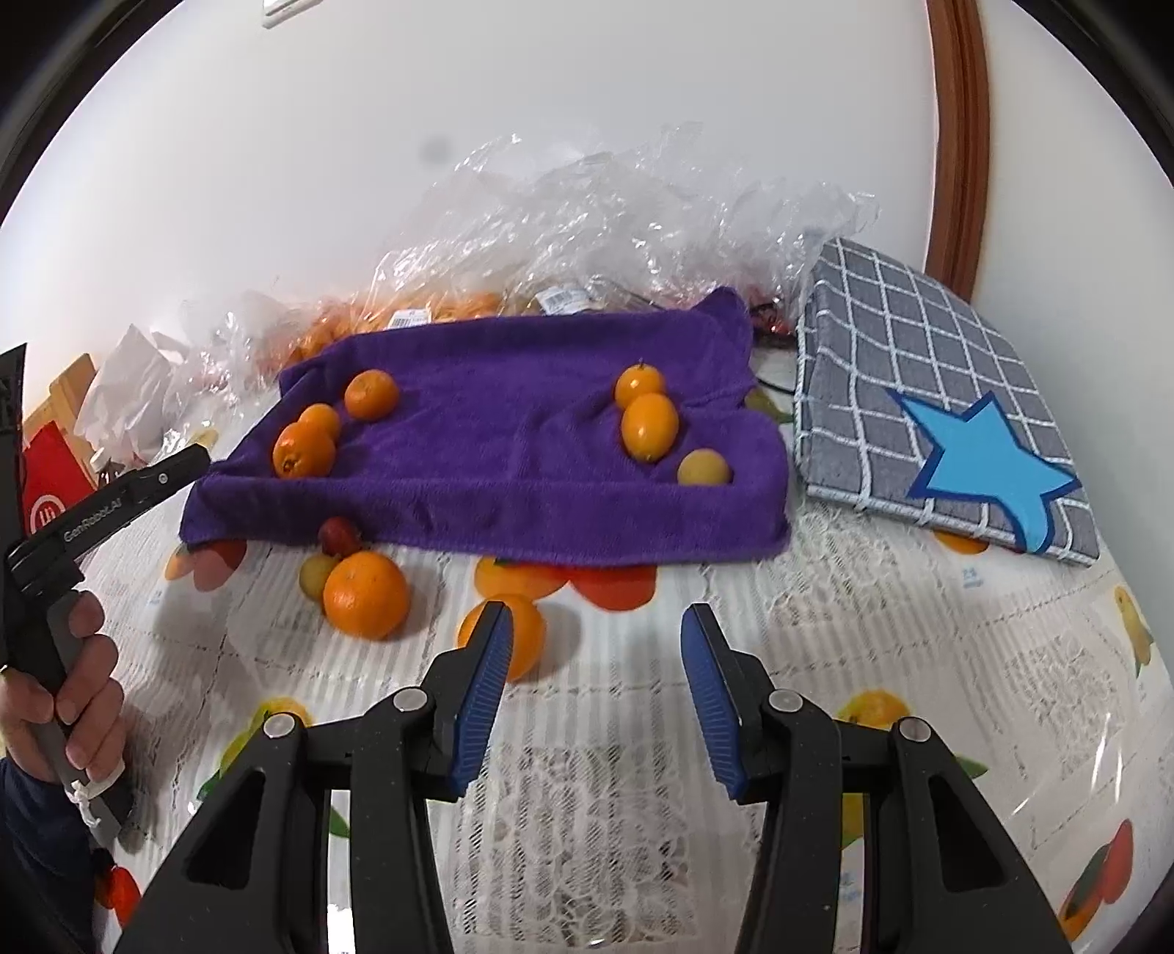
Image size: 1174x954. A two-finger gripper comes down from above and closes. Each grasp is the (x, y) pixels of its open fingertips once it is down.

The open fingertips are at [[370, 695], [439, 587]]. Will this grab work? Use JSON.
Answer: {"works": false, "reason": "slips"}

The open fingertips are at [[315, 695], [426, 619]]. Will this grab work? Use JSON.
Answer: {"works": false, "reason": "slips"}

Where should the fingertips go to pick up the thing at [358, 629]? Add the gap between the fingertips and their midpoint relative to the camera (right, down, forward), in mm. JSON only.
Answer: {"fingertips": [[322, 647], [426, 571]], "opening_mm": 62, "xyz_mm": [-101, 50, 183]}

